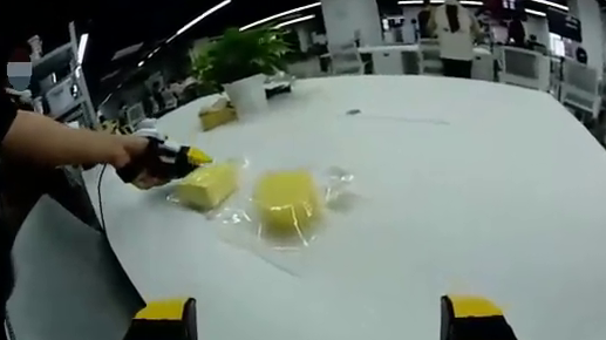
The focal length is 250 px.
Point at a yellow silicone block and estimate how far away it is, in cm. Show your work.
Position in the image: (287, 198)
Edge pixels: (257, 209), (319, 193)
Size in pixels = sqrt((319 - 257)^2 + (209 - 193)^2) = 64 px
True size: about 7.5 cm
Distance = focal length * true size / size in pixels = 250 * 7.5 / 64 = 29.3 cm
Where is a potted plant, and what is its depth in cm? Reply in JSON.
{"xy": [236, 63], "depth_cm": 73.2}
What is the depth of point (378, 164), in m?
0.375
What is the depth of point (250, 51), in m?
0.728
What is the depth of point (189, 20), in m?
3.969
